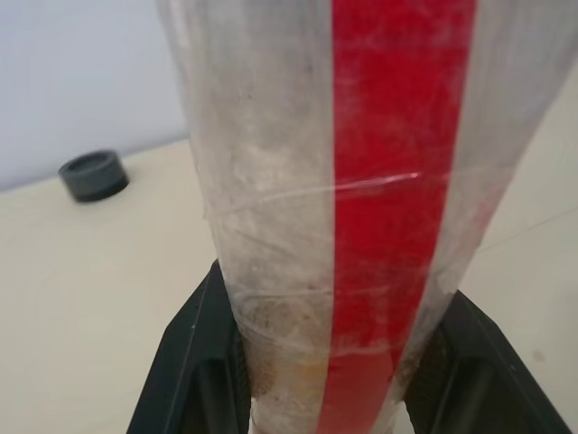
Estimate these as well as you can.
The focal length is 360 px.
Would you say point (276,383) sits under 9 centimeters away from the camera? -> Yes.
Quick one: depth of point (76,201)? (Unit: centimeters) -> 40 centimeters.
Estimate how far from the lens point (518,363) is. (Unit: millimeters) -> 63 millimeters.
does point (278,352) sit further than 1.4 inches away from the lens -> Yes.
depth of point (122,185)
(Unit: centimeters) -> 42 centimeters.
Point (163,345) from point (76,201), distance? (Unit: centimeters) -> 41 centimeters.
